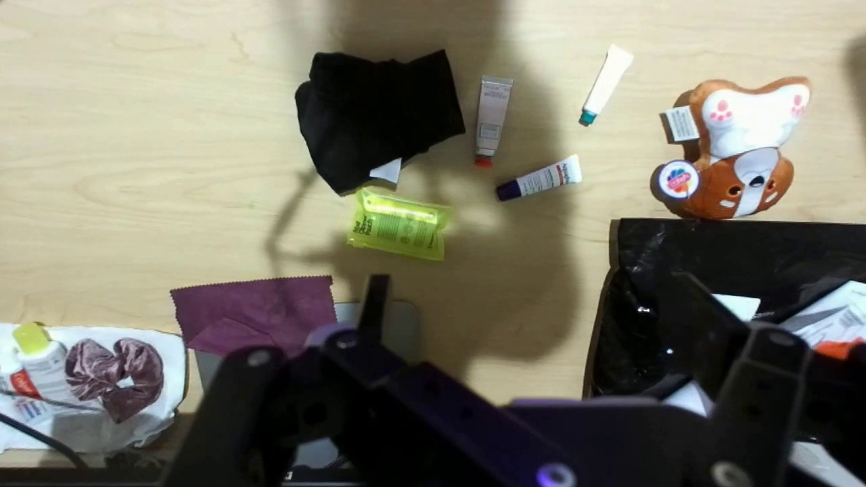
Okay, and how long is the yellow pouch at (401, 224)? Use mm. 88 mm
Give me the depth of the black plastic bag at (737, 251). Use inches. 20.0 in
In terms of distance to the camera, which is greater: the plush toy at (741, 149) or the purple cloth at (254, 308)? the purple cloth
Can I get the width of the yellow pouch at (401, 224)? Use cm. 5.6 cm
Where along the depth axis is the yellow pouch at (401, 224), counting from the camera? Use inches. 18.9 in
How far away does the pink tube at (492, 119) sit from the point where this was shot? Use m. 0.450 m
